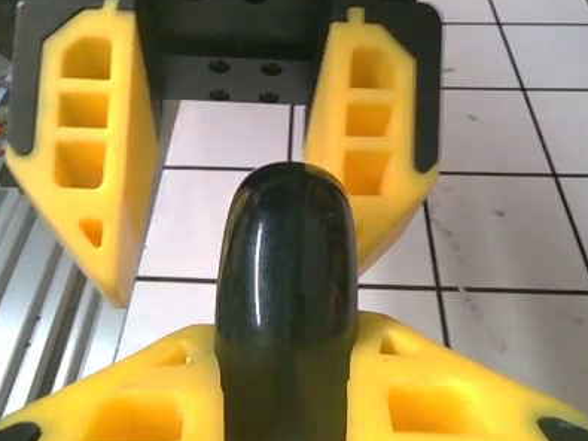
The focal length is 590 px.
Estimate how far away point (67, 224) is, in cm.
12.0
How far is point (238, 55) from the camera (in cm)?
16.3
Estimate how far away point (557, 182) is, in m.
0.437
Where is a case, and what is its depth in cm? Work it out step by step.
Position in the image: (286, 315)
Opposite edges: (215, 320), (356, 320)
Span in pixels = 356 - 215 = 141 px
Physical span ≈ 1.9 cm
Depth = focal length · physical span / span in pixels = 590 · 1.9 / 141 = 8.0 cm
